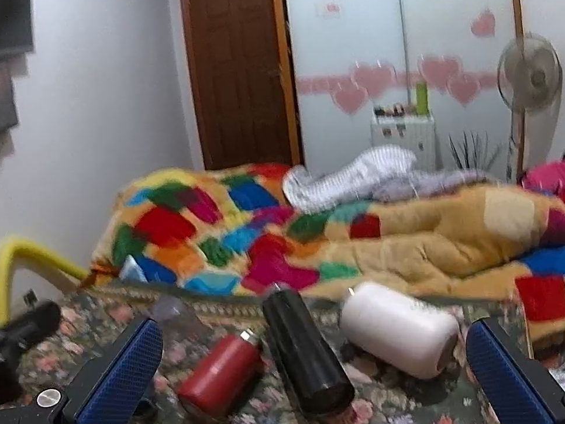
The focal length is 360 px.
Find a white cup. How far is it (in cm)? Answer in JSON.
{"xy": [401, 336], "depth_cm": 37.8}
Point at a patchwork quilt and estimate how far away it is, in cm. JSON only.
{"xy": [322, 230], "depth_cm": 93.7}
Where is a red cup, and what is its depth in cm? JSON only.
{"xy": [222, 381], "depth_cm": 37.1}
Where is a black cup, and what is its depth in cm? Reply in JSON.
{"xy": [307, 363], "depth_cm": 36.9}
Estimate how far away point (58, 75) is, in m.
1.38
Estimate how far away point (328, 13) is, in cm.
196.2
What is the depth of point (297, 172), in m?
1.26
